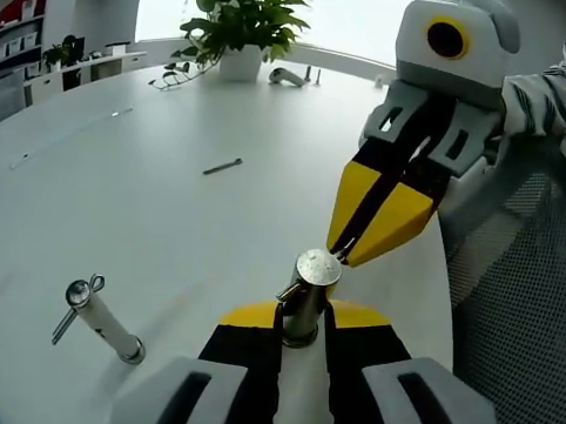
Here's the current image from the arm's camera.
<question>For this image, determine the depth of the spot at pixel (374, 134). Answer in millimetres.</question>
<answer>The z-distance from the camera to the spot at pixel (374, 134) is 133 mm.</answer>
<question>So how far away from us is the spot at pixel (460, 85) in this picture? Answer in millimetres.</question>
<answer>Relative to the camera, the spot at pixel (460, 85) sits at a depth of 107 mm.</answer>
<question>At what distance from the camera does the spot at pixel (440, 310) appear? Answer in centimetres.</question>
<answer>Looking through the camera, the spot at pixel (440, 310) is about 15.4 cm away.</answer>
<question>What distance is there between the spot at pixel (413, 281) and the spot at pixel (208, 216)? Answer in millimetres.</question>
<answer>Taking depth into account, the spot at pixel (413, 281) and the spot at pixel (208, 216) are 181 mm apart.</answer>
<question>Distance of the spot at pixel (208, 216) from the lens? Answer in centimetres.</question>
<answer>From where the picture was taken, the spot at pixel (208, 216) is about 20.9 cm away.</answer>
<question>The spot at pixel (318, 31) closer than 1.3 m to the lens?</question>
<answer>no</answer>
